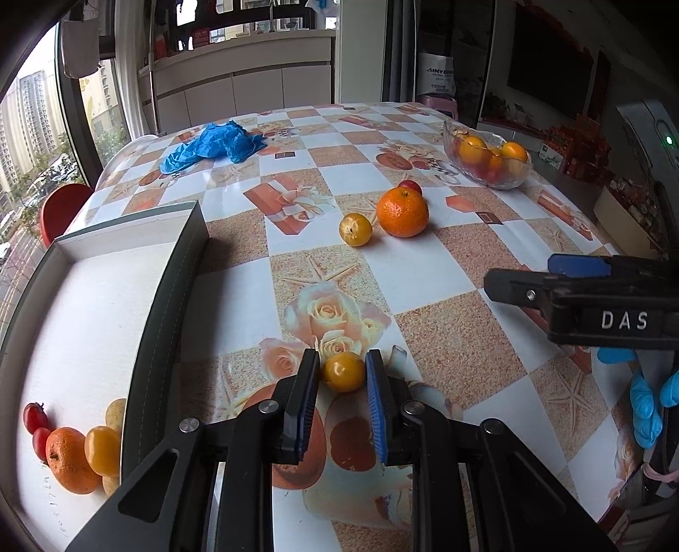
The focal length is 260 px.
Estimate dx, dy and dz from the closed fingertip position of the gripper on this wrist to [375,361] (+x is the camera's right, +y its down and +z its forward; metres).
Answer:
(0.015, -0.004, -0.020)

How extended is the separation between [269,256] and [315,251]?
33mm

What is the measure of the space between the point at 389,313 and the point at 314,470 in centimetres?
9.5

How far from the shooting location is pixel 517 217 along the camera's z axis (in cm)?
22.8

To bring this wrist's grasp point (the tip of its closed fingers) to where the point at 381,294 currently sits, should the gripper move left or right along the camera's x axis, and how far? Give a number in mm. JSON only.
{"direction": "right", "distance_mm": 24}

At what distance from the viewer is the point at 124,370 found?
0.11 meters

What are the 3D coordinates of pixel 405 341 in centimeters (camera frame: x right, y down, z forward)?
(3.5, 2.8, 13.9)

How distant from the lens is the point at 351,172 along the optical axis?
0.860 ft

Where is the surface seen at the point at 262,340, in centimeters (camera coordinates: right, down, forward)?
(-4.4, 2.8, 13.7)

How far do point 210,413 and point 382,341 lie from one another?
9.9cm

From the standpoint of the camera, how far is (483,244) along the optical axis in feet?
0.64

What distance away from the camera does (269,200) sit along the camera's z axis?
0.735 feet

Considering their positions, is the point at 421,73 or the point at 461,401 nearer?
the point at 461,401

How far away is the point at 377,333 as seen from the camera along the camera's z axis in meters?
0.14

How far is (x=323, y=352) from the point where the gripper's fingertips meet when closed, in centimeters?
1.1

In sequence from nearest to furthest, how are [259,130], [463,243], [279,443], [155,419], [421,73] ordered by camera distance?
[279,443], [155,419], [463,243], [259,130], [421,73]

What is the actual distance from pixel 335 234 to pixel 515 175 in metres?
0.23

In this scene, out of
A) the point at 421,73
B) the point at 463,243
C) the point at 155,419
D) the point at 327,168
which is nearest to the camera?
the point at 155,419

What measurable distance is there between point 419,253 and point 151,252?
21.8cm

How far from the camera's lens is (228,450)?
5.6 cm

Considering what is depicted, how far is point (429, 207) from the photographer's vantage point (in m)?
0.22

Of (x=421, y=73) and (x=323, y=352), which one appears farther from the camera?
(x=421, y=73)

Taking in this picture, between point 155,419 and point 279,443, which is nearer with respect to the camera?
point 279,443

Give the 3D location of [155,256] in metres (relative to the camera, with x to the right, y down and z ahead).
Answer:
(-0.155, -0.028, 0.176)

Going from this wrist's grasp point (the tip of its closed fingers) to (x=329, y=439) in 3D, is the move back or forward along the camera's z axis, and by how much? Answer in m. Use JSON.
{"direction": "back", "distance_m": 0.024}

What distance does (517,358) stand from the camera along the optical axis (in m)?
0.13

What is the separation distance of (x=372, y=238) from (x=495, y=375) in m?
0.13
